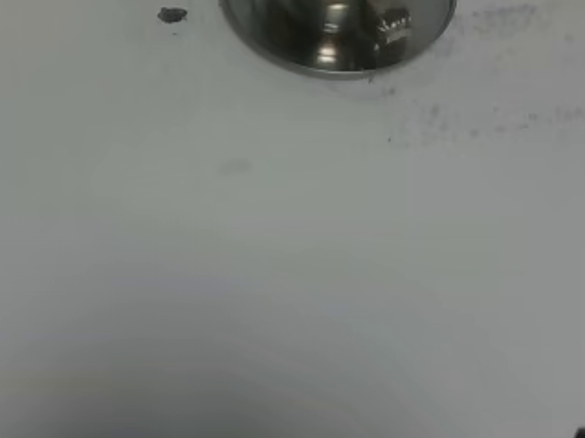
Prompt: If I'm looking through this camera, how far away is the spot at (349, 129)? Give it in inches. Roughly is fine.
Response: Somewhere near 16 inches.

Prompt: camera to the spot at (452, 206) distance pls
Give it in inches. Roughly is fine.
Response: Roughly 15 inches from the viewpoint.

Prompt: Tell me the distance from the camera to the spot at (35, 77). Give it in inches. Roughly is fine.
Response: Maybe 16 inches.

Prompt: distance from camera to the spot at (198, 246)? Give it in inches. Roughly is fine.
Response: Its depth is about 15 inches.

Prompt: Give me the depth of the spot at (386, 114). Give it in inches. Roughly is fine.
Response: Its depth is about 16 inches.

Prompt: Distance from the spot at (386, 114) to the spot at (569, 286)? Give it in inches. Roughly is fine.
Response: approx 3 inches

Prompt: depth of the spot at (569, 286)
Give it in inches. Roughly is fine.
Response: Roughly 15 inches from the viewpoint.

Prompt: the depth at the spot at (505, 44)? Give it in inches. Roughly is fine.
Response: That's 17 inches.

